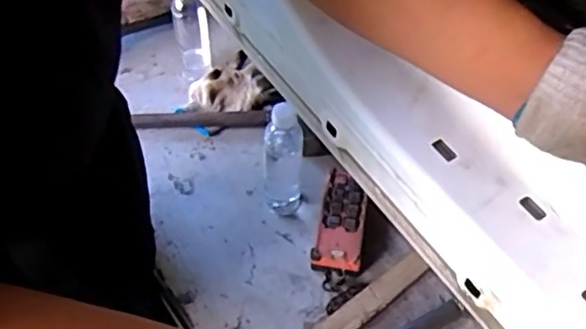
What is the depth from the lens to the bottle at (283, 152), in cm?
90.8
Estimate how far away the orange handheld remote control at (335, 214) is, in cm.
94.3
